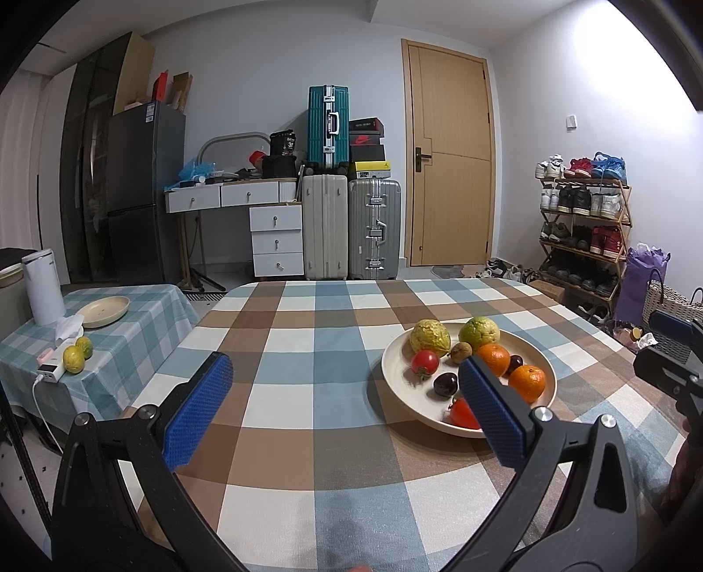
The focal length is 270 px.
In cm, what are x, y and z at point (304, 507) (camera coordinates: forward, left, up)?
(13.3, 2.8, -15.8)

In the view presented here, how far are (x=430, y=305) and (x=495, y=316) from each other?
0.403ft

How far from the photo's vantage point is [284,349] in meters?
0.338

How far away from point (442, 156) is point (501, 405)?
8.299ft

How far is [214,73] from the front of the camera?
170.0cm

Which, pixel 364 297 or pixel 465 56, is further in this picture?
pixel 465 56

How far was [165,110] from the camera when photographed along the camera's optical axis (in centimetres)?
141.5

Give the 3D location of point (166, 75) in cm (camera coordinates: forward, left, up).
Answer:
(145.4, 154.1, 172.9)

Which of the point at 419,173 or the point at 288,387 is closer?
the point at 288,387

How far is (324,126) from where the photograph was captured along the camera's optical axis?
1.600 meters

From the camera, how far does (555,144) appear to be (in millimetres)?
1454

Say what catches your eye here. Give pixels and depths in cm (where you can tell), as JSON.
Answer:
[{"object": "side table", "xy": [131, 317], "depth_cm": 56.7}, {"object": "empty cream plate", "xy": [106, 310]}, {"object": "white kettle", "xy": [43, 286]}, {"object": "shoe rack", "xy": [580, 229]}, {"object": "orange", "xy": [527, 382], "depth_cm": 20.3}]

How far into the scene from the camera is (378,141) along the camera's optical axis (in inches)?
70.26

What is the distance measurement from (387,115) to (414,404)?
2352 mm

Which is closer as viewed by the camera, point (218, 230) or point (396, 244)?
point (396, 244)

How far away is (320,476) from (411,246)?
236.6 centimetres

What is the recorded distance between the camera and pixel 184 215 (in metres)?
1.792

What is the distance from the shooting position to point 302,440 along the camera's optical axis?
196mm
